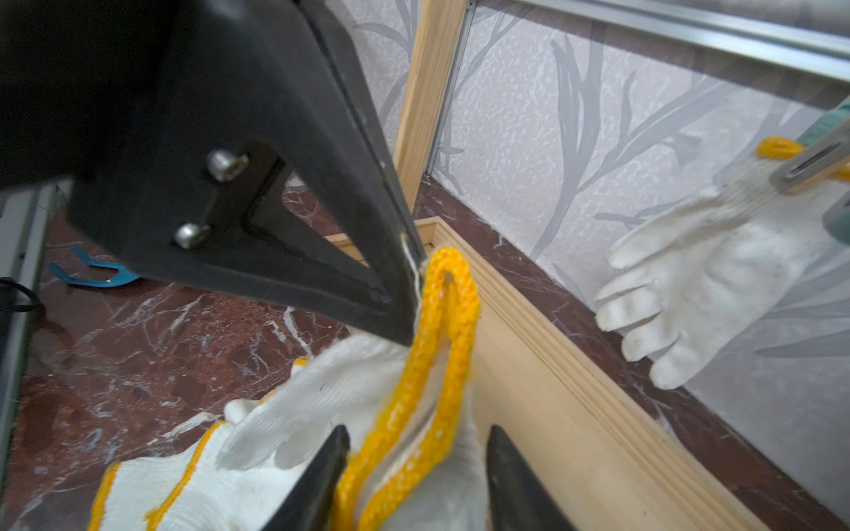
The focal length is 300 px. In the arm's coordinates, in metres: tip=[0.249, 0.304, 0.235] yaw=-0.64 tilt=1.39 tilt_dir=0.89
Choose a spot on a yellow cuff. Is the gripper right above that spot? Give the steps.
Yellow cuff: at (441, 344)
Spot straight below the gripper: (417, 437)
Offset right in the picture ≈ -0.003 m
Offset up in the picture ≈ 0.002 m
Picture right, in the arm's axes = (cos(yaw), sin(yaw)) = (cos(-0.64), sin(-0.64)) = (0.802, -0.597)
Picture up, in the arm's axes = (-sin(yaw), cos(yaw)) = (0.597, 0.802)
Move = offset right · picture right + offset up · picture up = -0.003 · (0.802, -0.597) + 0.002 · (0.597, 0.802) = (-0.001, 0.003) m
Target = tip + move = (0.249, 0.304) + (-0.001, 0.003) = (0.248, 0.307) m
Distance to move = √((-0.001)² + 0.003²) = 0.003 m
Lined up (within 0.02 m)? 0.003 < 0.02, so yes
